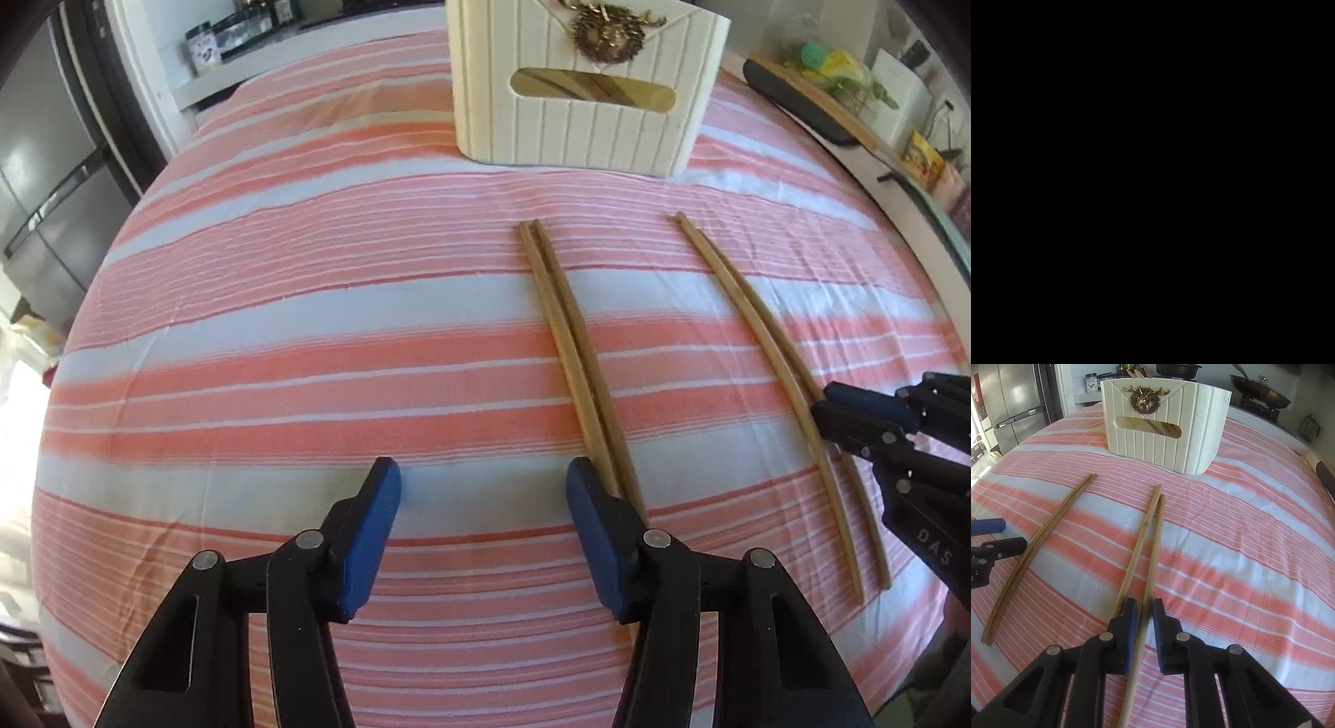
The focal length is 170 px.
the point at (1144,475) camera distance: 8.0 inches
Euclidean distance the point at (1174,552) to the point at (1026,489): 9.0 inches
the point at (1270,487) farther than the point at (1265,540) by: 2.2 inches
the point at (1026,489) camera distance: 7.6 inches
distance the point at (1188,594) to the point at (1134,597): 1.6 inches
the point at (1174,552) observed depth: 5.8 inches
the point at (1134,597) depth from viewpoint: 4.9 inches
the point at (1188,594) depth: 5.1 inches
